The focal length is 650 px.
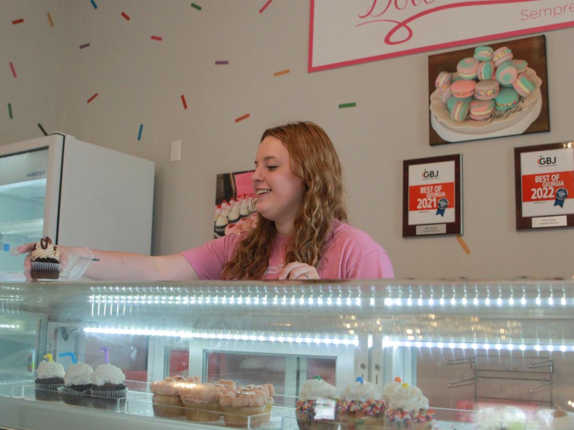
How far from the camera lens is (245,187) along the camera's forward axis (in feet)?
11.7

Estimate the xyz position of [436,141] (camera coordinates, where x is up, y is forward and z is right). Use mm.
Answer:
(342, 3000, 694)

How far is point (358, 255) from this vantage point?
1.95m

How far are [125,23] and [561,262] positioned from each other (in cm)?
317

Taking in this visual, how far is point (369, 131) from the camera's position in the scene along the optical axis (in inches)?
127

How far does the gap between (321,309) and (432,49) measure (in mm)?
2132

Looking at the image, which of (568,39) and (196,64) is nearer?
(568,39)

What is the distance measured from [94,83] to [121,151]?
0.60 metres

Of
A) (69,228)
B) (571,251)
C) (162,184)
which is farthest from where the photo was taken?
(162,184)

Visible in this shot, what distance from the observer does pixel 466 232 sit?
288 centimetres

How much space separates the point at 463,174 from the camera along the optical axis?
2.92m

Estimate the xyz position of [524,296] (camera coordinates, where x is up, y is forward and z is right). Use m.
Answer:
(-0.14, 1.09, 0.40)

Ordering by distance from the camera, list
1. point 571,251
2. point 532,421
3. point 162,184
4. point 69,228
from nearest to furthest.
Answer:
point 532,421, point 571,251, point 69,228, point 162,184

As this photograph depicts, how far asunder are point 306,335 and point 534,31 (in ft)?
6.94

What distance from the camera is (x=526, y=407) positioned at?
3.69 feet

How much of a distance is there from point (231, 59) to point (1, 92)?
5.18 ft

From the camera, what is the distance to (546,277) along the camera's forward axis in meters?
1.03

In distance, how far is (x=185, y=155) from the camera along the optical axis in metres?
3.89

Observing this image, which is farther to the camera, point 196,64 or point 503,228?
point 196,64

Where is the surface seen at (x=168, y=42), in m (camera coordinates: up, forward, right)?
(1.10, 4.12, -0.75)

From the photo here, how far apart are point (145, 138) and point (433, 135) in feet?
6.29

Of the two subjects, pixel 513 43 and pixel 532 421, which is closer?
pixel 532 421

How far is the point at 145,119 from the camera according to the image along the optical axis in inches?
162
